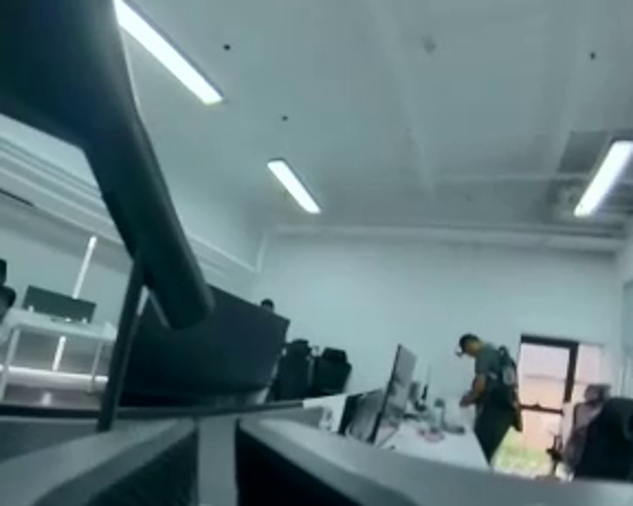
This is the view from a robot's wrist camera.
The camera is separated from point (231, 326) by 76 cm.
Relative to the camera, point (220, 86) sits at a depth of 316 cm.
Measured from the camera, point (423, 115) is 344 cm away.
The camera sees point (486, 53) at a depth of 264 cm.
